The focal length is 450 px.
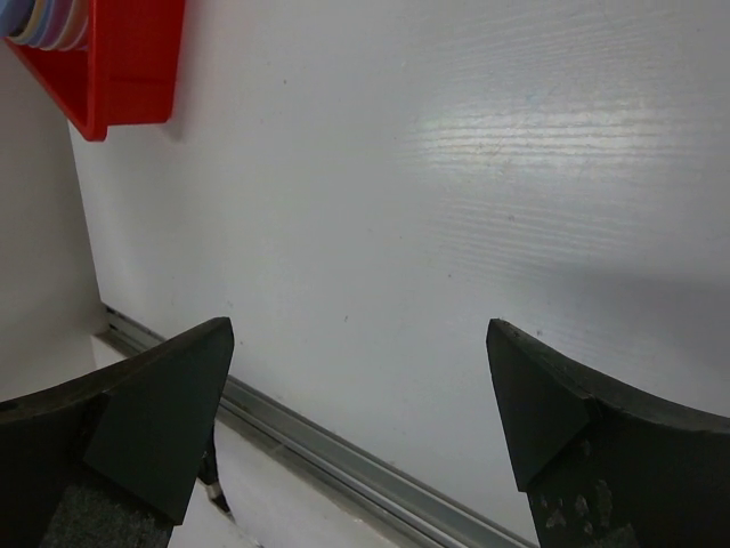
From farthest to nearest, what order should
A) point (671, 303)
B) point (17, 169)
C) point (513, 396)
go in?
1. point (17, 169)
2. point (671, 303)
3. point (513, 396)

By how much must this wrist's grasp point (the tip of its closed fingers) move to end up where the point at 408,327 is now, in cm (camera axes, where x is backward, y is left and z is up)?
(-14.6, -2.8, -1.8)

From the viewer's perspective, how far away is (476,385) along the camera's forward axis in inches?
10.61

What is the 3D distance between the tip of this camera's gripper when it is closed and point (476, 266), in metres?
0.12

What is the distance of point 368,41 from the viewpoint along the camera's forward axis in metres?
0.27

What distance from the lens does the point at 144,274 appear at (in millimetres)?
567

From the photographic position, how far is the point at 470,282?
257 millimetres

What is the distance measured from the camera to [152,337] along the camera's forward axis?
0.62 m

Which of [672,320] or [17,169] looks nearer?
[672,320]

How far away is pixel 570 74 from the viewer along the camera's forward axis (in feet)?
0.66

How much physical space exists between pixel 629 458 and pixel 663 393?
0.17 metres

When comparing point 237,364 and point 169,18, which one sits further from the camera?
point 237,364

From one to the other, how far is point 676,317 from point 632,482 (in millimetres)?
159

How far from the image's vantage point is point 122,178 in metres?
0.55

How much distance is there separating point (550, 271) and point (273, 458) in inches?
13.60

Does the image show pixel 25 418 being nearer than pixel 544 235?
Yes

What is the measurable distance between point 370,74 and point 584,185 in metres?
0.14

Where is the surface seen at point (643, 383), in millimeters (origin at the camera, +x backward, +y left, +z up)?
(-207, -125, -52)

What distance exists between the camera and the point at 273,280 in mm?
385

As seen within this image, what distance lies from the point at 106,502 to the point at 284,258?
0.29 meters

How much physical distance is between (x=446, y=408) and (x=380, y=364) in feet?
0.19

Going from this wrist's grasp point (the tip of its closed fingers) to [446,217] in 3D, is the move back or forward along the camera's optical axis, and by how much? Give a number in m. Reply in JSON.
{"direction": "forward", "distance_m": 0.109}

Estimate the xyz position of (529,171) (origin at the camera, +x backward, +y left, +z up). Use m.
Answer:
(-0.221, -0.077, 0.049)

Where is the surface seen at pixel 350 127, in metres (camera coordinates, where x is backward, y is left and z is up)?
(-0.292, 0.016, 0.094)

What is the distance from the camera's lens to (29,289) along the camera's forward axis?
27.03 inches

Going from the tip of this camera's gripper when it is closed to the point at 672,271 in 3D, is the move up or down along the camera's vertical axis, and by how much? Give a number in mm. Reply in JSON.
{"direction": "up", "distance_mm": 19}

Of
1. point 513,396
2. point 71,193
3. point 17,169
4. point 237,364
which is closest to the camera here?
point 513,396
